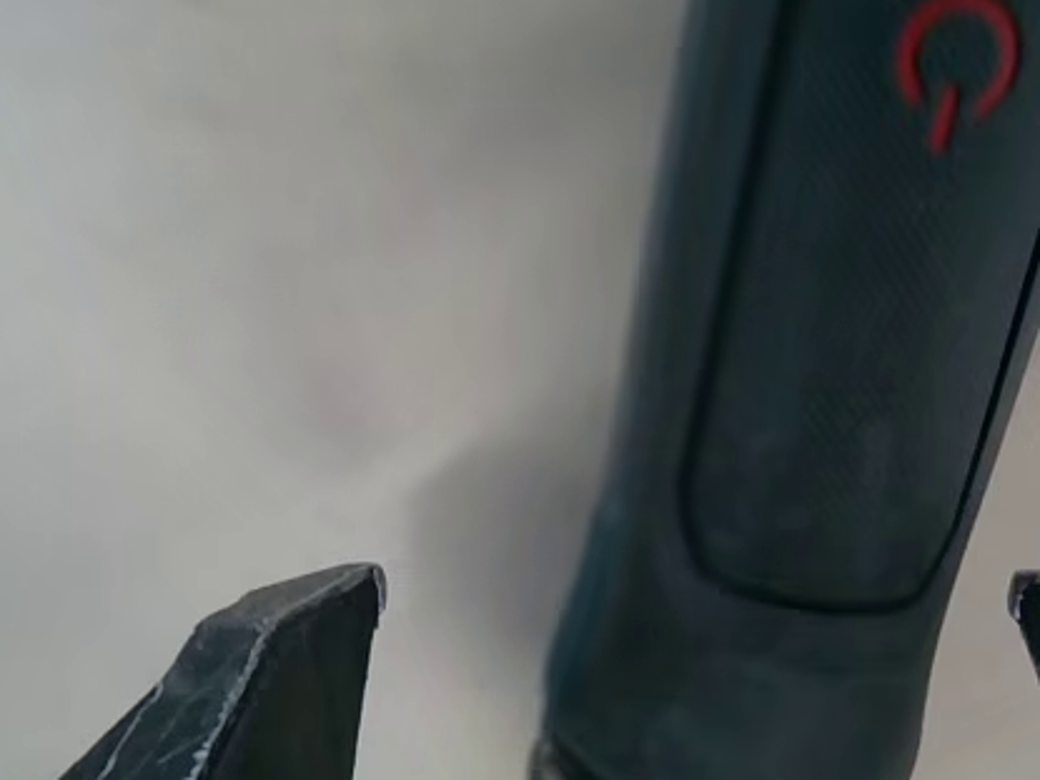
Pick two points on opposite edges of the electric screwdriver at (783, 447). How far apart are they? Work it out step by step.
True size ≈ 3.3 cm
Edges: (620, 404), (978, 499)
Apparent size = √((978 − 620)² + (499 − 404)²) = 370 px
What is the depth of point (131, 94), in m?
0.099
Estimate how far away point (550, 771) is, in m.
0.095
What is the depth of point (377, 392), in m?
0.112
